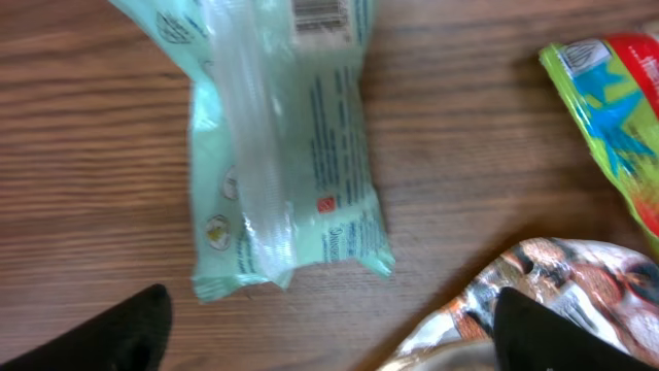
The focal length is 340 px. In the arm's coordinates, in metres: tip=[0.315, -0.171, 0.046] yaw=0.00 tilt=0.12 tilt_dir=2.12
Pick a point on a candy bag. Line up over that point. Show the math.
Candy bag: at (269, 55)
Going straight down, the gripper lands at: (331, 268)
Offset right in the image: about -0.016 m
Offset up in the image: about 0.066 m
Image right, in the arm's axes = (cos(yaw), sin(yaw)) = (cos(0.00), sin(0.00)) = (1.000, 0.000)
Image up, in the arm's axes = (-sin(yaw), cos(yaw)) = (0.000, 1.000)
Move = offset right * image right + offset up * image up = -0.016 * (1.000, 0.000) + 0.066 * (0.000, 1.000) = (-0.016, 0.066) m
New position = tip + move = (0.315, -0.171) + (-0.016, 0.066) = (0.299, -0.105) m
Distance to move = sqrt((-0.016)^2 + 0.066^2) = 0.068 m
Lined up before the move (within 0.02 m)? 0.068 >= 0.02, so no
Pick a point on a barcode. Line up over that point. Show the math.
Barcode: at (321, 21)
Going straight down, the gripper lands at: (331, 268)
Offset right in the image: about -0.003 m
Offset up in the image: about 0.074 m
Image right, in the arm's axes = (cos(yaw), sin(yaw)) = (cos(0.00), sin(0.00)) = (1.000, 0.000)
Image up, in the arm's axes = (-sin(yaw), cos(yaw)) = (0.000, 1.000)
Move = offset right * image right + offset up * image up = -0.003 * (1.000, 0.000) + 0.074 * (0.000, 1.000) = (-0.003, 0.074) m
New position = tip + move = (0.315, -0.171) + (-0.003, 0.074) = (0.312, -0.097) m
Distance to move = sqrt((-0.003)^2 + 0.074^2) = 0.074 m
Lined up before the move (within 0.02 m)? 0.074 >= 0.02, so no
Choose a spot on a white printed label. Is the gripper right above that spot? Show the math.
White printed label: at (587, 53)
Going straight down, the gripper lands at: (331, 268)
Offset right in the image: about 0.077 m
Offset up in the image: about 0.068 m
Image right, in the arm's axes = (cos(yaw), sin(yaw)) = (cos(0.00), sin(0.00)) = (1.000, 0.000)
Image up, in the arm's axes = (-sin(yaw), cos(yaw)) = (0.000, 1.000)
Move = offset right * image right + offset up * image up = 0.077 * (1.000, 0.000) + 0.068 * (0.000, 1.000) = (0.077, 0.068) m
New position = tip + move = (0.315, -0.171) + (0.077, 0.068) = (0.392, -0.103) m
Distance to move = sqrt(0.077^2 + 0.068^2) = 0.103 m
Lined up (within 0.02 m)? 0.103 >= 0.02, so no
